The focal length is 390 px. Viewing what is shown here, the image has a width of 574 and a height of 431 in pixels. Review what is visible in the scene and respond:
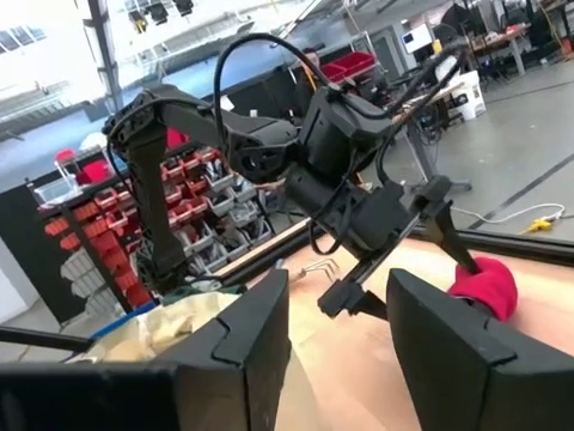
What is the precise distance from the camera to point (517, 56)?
552.4 cm

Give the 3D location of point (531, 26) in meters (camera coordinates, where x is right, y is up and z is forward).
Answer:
(3.493, 2.690, 5.360)

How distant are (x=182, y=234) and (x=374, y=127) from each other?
2199mm

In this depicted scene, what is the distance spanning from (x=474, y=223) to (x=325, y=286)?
2.19 meters

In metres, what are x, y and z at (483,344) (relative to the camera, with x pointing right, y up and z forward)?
(0.032, -0.021, 0.062)

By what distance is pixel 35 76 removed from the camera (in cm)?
402.3

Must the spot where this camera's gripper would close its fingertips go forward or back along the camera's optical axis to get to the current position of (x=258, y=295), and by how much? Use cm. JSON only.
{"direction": "back", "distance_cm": 2.2}

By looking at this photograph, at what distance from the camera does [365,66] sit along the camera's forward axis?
4.66 meters

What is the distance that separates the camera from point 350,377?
1.268 ft

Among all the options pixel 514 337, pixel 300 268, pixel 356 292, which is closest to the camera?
pixel 514 337

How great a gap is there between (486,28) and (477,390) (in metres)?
6.53

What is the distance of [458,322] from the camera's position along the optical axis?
0.230 feet

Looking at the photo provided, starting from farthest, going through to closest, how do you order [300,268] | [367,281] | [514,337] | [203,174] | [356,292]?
[203,174]
[300,268]
[367,281]
[356,292]
[514,337]

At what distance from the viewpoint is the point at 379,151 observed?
1.229 feet

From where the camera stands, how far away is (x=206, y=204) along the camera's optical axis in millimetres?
2413

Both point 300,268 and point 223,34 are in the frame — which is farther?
point 223,34

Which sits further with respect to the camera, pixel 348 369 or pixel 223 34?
pixel 223 34

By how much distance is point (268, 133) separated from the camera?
428mm

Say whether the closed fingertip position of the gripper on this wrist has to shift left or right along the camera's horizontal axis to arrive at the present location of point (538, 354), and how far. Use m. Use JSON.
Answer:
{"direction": "right", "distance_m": 0.025}

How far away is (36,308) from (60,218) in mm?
2932

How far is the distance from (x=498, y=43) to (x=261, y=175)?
639.2cm

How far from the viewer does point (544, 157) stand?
9.588ft

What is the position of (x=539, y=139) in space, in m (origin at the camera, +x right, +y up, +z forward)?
(2.232, 0.670, 3.311)

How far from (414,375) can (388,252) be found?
30.7 centimetres

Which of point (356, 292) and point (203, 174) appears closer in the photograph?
point (356, 292)

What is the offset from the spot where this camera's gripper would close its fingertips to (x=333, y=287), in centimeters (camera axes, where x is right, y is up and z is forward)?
(3.2, -5.2, 27.1)

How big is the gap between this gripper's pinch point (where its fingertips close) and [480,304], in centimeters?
28.2
